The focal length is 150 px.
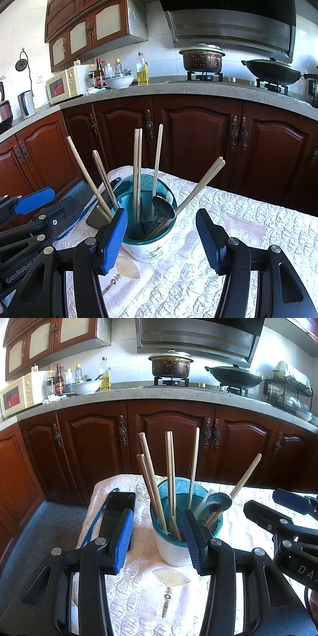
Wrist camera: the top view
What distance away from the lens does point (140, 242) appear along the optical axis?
18.2 cm

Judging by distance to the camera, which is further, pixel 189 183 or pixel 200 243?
pixel 189 183

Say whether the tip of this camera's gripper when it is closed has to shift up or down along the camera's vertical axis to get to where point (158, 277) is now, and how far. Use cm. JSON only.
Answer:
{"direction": "down", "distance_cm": 16.9}

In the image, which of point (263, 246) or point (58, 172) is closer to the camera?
point (263, 246)

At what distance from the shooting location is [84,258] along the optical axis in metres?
0.056

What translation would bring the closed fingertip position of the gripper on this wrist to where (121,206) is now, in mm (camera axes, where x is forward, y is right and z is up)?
(139, -70, -38)

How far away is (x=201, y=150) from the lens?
2.262 ft

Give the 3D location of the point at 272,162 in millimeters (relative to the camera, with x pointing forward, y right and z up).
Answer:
(544, 515, -1)

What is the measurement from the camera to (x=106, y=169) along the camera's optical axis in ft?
3.431

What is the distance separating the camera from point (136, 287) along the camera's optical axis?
0.198m

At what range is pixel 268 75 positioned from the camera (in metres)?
0.526

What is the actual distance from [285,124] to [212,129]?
33.2 centimetres

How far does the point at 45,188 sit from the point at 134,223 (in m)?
0.157

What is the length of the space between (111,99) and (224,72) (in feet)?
2.608

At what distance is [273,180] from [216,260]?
73.4 cm

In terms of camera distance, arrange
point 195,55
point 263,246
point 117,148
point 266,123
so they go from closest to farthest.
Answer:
point 263,246
point 266,123
point 195,55
point 117,148

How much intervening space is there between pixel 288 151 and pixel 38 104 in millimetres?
1974

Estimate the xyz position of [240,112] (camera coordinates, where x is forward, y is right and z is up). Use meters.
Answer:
(0.524, 0.322, 0.192)

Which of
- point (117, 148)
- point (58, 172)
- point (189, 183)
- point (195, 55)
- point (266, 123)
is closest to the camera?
point (189, 183)

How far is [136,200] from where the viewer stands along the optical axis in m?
0.264

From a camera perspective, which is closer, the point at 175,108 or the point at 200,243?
the point at 200,243

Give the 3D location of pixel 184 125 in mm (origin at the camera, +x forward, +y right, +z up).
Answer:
(661, 116, 152)

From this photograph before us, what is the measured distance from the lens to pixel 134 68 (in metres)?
1.131

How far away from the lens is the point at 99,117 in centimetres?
83.5

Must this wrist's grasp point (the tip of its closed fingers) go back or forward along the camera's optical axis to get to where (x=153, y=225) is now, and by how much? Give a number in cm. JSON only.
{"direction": "forward", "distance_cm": 10.1}

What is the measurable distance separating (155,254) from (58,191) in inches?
46.46

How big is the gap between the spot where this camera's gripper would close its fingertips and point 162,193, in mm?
141
